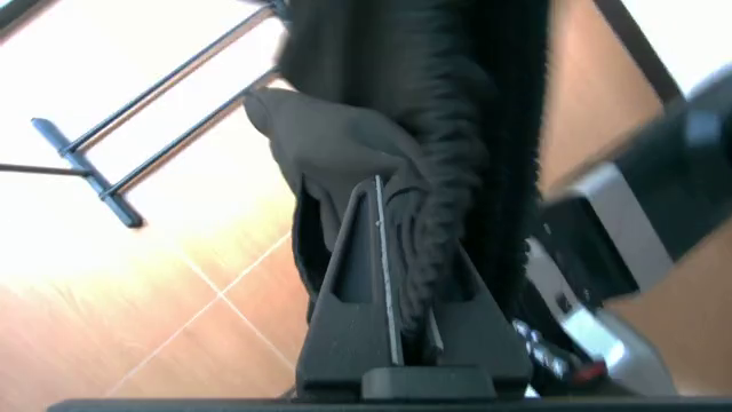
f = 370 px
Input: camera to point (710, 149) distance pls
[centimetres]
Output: 40.8 centimetres
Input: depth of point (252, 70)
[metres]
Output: 1.120 metres
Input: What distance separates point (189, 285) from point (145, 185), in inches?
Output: 12.5 inches
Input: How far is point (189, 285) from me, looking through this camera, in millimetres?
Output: 1110 millimetres
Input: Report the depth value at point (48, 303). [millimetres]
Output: 1050 millimetres
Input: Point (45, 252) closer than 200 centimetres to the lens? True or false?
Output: True
